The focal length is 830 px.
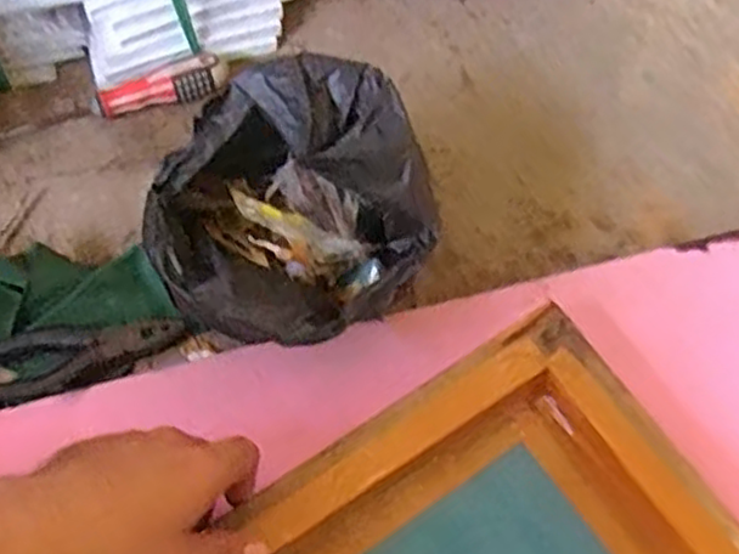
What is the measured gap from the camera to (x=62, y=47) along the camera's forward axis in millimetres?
641

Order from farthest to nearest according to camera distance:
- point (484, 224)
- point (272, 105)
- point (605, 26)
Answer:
point (605, 26)
point (484, 224)
point (272, 105)

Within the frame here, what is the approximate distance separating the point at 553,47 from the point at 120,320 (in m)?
0.433

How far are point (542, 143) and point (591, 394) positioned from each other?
23.6 centimetres

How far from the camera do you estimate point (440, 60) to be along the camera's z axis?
70.9 centimetres

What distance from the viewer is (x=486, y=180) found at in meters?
0.671

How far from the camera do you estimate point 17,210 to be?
1.961 feet

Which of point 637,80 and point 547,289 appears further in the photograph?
point 637,80

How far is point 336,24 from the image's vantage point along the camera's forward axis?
0.699 m

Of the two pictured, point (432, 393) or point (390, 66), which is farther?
point (390, 66)

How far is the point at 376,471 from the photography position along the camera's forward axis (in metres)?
0.500

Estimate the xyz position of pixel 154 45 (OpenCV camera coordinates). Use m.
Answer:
(-0.169, -0.183, 0.643)

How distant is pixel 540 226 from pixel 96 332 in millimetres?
342

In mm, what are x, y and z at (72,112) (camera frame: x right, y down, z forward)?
(-232, -129, 630)

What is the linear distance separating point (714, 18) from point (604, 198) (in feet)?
0.688

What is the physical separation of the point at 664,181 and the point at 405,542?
1.171 feet

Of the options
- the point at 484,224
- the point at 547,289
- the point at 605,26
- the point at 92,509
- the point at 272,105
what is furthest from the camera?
the point at 605,26

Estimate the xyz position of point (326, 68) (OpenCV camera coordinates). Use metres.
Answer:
(-0.026, -0.125, 0.494)

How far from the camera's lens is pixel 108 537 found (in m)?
0.389

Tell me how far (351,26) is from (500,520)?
41.6 centimetres

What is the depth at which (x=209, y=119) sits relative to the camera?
49.9cm

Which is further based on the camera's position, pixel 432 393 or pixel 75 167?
pixel 75 167

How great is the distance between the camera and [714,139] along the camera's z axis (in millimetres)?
694
